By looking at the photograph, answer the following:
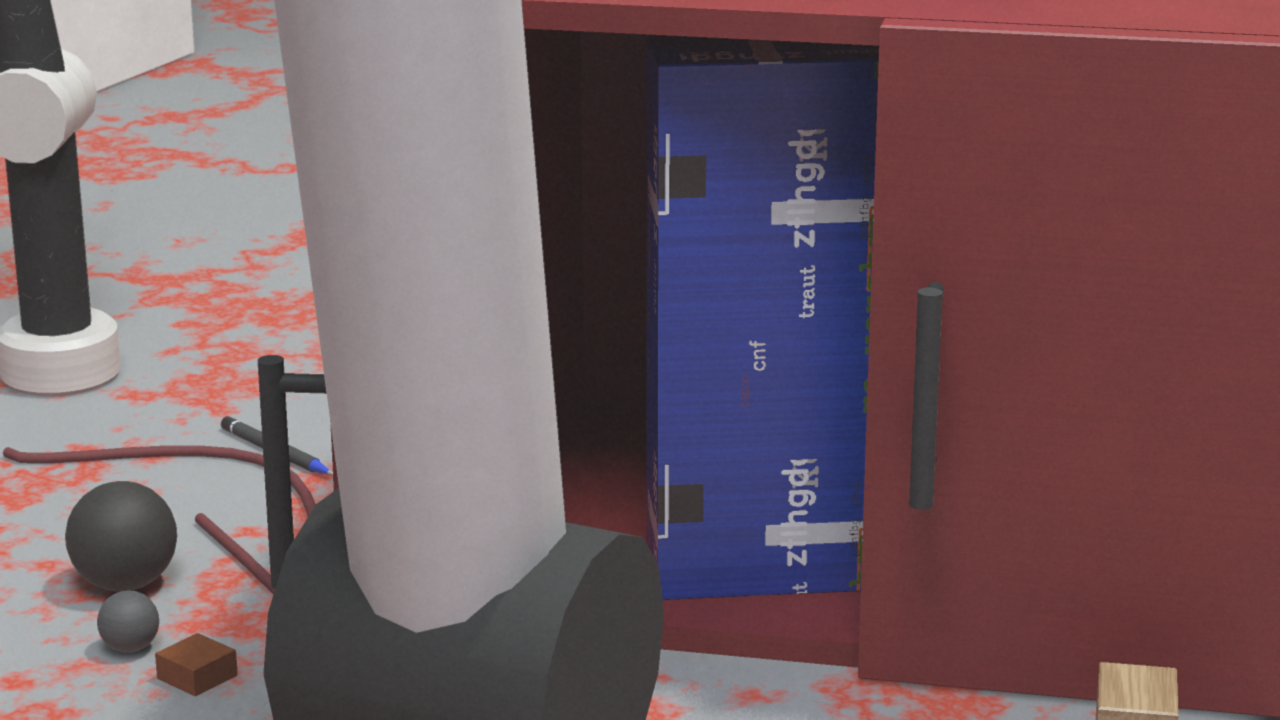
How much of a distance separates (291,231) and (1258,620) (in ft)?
2.926

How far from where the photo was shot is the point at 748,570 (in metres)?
1.283

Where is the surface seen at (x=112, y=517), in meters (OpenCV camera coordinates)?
(-0.266, 0.080, 1.294)

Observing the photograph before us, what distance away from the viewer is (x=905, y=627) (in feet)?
3.994

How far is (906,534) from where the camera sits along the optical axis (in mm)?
1200

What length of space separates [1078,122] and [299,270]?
31.30 inches

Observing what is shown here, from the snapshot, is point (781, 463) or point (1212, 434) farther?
point (781, 463)

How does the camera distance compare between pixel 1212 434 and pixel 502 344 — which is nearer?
pixel 502 344

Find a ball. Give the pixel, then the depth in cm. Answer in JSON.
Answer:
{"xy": [121, 536], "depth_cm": 129.2}

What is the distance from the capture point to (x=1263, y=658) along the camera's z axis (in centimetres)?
118.7

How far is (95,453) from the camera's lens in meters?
1.476

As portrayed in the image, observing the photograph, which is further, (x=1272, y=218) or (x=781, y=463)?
(x=781, y=463)

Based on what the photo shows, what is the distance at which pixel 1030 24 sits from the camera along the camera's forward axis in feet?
3.660

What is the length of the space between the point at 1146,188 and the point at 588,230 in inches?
17.39

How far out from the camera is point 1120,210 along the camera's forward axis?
112.3 cm

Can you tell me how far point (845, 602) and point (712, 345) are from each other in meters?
0.153

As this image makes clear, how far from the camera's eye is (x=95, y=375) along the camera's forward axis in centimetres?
157.3

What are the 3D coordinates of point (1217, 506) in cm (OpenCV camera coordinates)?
(26.2, 6.7, 116.4)
